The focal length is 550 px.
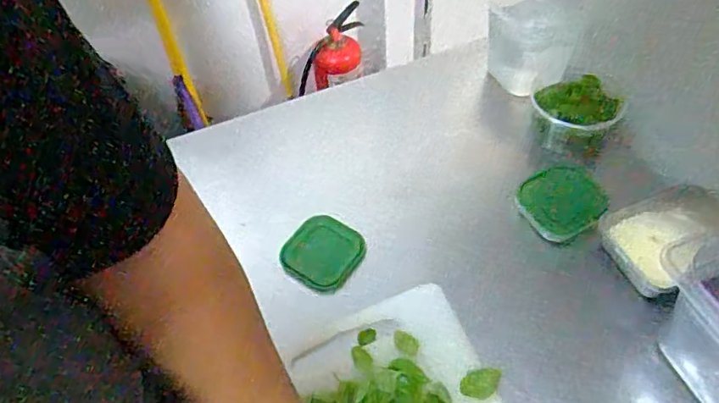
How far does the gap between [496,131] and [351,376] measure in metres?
0.443

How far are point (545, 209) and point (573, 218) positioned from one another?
32mm

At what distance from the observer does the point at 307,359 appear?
57.2 centimetres

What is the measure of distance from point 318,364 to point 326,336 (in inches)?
1.52

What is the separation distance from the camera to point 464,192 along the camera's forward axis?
828 millimetres

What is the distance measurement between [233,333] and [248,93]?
4.184ft

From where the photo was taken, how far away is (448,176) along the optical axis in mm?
850

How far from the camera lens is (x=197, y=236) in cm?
35.3

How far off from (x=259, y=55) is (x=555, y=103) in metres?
0.951

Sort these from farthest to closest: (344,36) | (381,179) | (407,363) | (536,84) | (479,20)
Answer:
(479,20), (344,36), (381,179), (536,84), (407,363)

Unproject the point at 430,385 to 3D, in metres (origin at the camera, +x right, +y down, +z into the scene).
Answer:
(0.071, 0.184, 0.548)

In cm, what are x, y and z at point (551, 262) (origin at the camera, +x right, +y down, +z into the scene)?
(21.6, 6.9, 61.9)

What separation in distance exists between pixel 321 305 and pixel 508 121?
1.320 ft

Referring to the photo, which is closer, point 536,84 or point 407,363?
point 407,363

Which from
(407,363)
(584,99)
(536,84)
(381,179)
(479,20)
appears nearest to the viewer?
(407,363)

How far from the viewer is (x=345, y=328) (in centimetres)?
60.3

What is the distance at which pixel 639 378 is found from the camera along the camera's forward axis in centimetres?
55.6

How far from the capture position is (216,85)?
62.44 inches

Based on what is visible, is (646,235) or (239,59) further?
(239,59)

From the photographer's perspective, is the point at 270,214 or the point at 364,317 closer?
the point at 364,317

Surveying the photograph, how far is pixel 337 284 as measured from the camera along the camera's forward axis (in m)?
0.639

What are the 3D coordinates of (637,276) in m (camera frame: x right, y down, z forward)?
(0.293, 0.079, 0.581)

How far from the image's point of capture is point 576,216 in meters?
0.631
